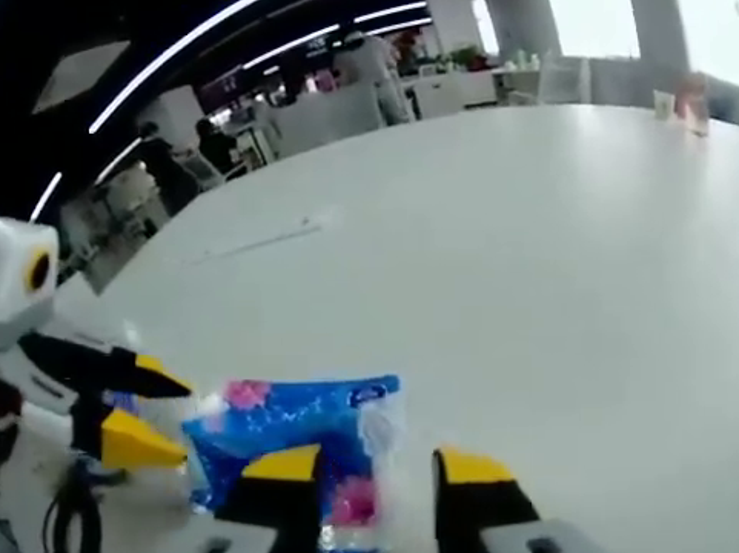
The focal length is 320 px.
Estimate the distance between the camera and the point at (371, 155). Approximately 65 cm.
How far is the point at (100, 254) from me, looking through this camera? Approximately 407 cm.
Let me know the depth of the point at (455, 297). Approximately 24 cm.
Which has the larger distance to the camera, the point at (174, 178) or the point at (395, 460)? The point at (174, 178).
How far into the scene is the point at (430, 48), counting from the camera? Approximately 425 cm.
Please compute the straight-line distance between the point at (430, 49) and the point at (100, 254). Approximately 642 cm.
